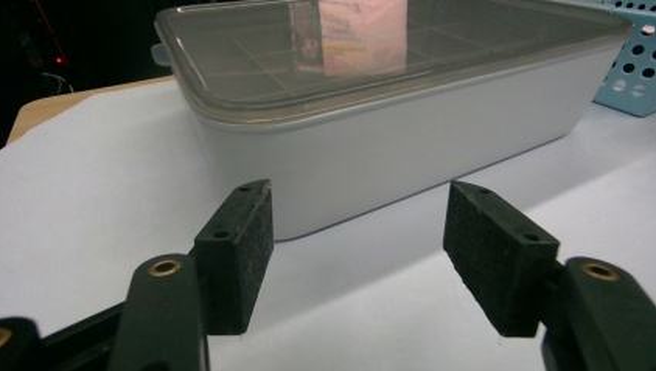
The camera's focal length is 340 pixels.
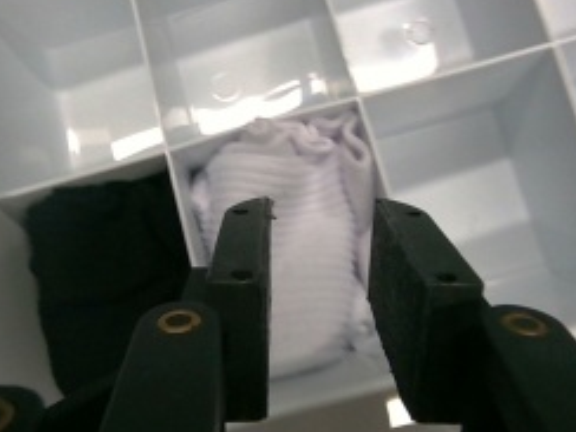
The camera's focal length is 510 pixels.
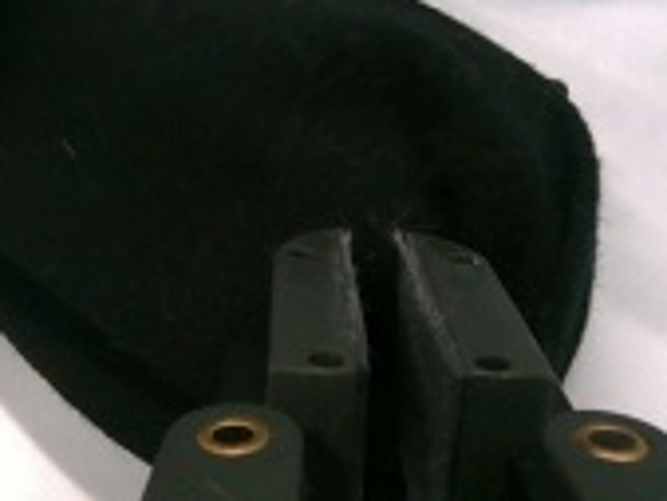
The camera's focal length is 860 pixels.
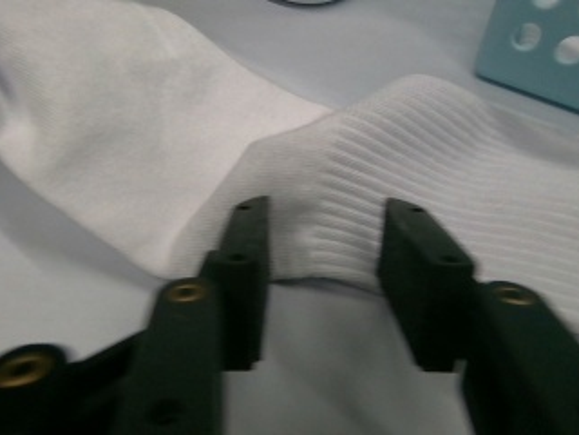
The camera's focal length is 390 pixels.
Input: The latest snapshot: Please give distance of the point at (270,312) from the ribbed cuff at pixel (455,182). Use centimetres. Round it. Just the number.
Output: 6
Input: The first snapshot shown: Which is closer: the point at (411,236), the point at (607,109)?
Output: point at (411,236)
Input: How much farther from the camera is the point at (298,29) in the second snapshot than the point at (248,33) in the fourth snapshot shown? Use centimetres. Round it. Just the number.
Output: 4
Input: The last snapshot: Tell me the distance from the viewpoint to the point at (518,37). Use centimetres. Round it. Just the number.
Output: 14
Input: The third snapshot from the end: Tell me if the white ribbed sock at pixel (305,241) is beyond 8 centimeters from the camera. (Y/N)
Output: Y
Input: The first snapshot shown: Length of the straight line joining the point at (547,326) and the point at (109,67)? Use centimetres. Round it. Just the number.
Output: 188
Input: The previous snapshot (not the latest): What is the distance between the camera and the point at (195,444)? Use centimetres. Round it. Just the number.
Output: 7
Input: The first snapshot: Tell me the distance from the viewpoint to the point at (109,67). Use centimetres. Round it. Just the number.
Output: 152
